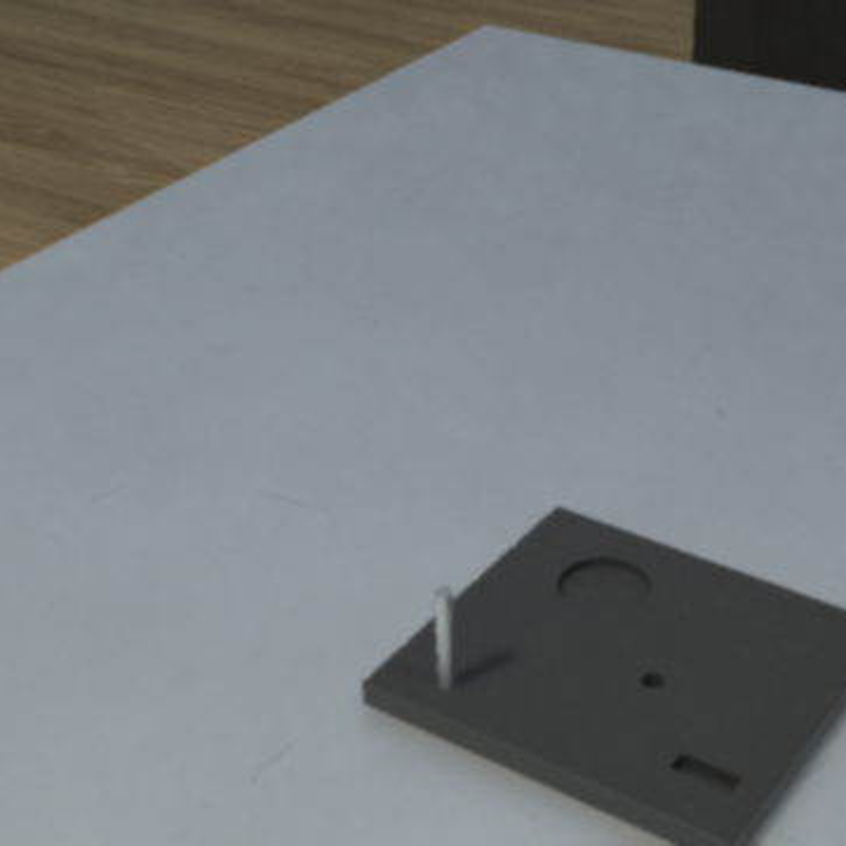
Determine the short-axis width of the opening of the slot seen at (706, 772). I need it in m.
0.007
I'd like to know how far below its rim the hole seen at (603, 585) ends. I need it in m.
0.004
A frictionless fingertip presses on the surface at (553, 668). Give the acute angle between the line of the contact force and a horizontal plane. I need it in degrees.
90
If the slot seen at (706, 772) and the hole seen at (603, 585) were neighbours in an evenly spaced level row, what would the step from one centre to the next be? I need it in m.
0.085
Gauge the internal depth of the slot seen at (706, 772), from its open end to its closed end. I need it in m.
0.005
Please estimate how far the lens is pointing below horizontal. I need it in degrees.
32
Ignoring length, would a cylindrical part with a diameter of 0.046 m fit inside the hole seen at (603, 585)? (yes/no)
no
